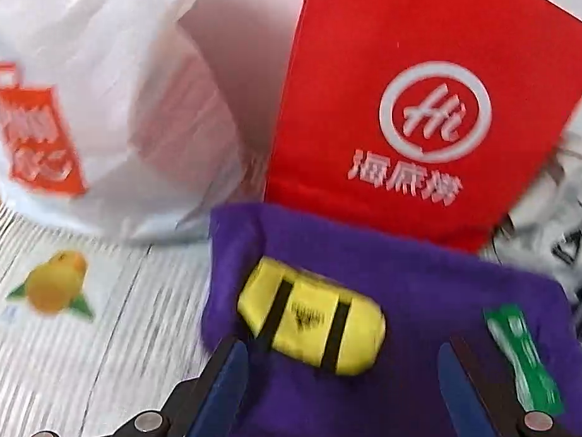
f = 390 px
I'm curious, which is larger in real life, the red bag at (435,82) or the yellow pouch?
red bag
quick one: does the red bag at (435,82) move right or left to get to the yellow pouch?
left
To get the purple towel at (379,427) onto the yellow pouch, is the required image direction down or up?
up
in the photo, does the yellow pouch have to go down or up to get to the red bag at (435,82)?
up
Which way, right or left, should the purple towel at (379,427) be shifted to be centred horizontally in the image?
left
